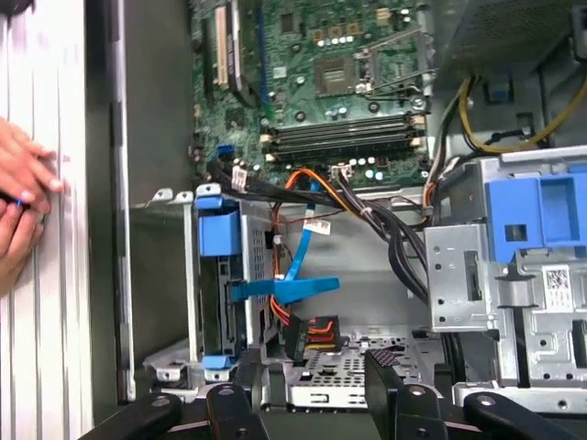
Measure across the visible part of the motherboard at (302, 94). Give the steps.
Physical span ≈ 24.6 cm
Opposite edges: (194, 94), (423, 94)
Apparent span = 423 - 194 = 229 px
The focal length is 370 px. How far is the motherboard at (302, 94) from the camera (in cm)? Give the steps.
Depth = focal length * physical span / apparent span = 370 * 24.6 / 229 = 39.7 cm
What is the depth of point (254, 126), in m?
0.394
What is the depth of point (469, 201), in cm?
24.0
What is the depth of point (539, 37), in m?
0.276
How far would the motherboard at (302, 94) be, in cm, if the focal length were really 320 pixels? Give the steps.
Depth = focal length * physical span / apparent span = 320 * 24.6 / 229 = 34.4 cm
